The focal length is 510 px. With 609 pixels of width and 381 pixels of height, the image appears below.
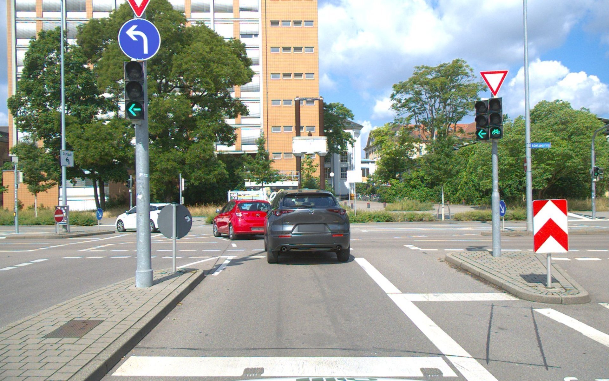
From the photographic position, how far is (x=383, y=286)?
832 centimetres

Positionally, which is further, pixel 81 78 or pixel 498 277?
pixel 81 78

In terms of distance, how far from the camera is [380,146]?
73038 mm

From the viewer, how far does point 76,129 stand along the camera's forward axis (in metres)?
42.9

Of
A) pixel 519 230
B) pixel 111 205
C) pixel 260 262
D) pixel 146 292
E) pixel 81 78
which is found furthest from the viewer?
pixel 111 205

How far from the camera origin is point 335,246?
10.3 meters

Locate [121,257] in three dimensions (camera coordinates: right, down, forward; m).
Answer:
(-4.78, 1.68, 13.00)

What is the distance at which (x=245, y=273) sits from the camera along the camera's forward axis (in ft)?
31.5

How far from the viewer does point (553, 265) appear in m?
9.54

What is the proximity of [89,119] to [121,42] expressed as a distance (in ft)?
149

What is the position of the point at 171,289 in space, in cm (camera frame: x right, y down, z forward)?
(-199, 140, 735)

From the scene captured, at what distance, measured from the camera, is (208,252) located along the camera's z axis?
13.6 metres

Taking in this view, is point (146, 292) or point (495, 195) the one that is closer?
point (146, 292)

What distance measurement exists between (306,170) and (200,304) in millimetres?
54332

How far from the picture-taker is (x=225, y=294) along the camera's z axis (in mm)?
7788

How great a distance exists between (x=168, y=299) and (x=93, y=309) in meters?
0.97

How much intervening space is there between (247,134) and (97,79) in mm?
24133

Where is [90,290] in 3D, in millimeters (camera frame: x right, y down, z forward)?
(-3500, 1572, 8184)

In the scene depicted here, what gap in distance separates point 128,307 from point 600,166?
36.9 metres

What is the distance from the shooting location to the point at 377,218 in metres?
33.4

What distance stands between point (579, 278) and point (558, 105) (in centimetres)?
3393

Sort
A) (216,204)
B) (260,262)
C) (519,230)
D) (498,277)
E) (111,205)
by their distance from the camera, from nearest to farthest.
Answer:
(519,230) → (498,277) → (260,262) → (216,204) → (111,205)

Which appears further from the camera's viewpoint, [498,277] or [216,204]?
[216,204]
